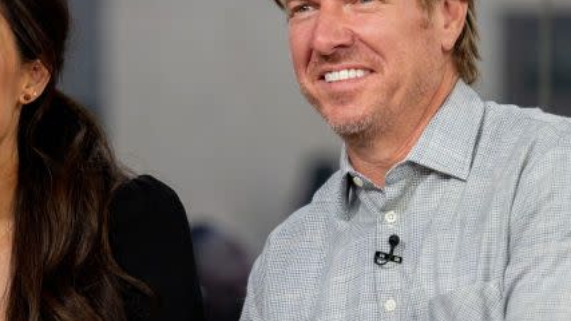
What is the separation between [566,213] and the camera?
382 cm

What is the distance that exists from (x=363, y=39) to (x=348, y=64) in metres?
0.04

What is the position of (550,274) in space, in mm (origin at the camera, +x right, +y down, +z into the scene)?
(295, 128, 3743)

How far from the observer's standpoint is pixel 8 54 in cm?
473

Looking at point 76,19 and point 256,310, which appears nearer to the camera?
point 256,310

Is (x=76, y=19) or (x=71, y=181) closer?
(x=71, y=181)

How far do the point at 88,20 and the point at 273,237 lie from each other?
4.16 metres

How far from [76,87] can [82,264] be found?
4060 mm

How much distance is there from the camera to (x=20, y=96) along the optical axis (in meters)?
4.84

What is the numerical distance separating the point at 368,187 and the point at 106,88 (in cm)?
445

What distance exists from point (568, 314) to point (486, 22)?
505 cm

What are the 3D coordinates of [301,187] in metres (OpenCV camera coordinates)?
(0.04, 0.07, 8.75)

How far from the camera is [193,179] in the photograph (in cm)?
867

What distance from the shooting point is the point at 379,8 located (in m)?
4.16

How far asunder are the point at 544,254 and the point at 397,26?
489 mm

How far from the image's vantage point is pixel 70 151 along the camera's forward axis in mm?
4915

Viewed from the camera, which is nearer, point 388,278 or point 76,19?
point 388,278

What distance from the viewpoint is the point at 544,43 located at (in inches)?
345

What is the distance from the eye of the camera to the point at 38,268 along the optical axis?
4661 mm

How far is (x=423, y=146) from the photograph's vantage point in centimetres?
417

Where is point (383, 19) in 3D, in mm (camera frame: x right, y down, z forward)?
(121, -174, 4146)
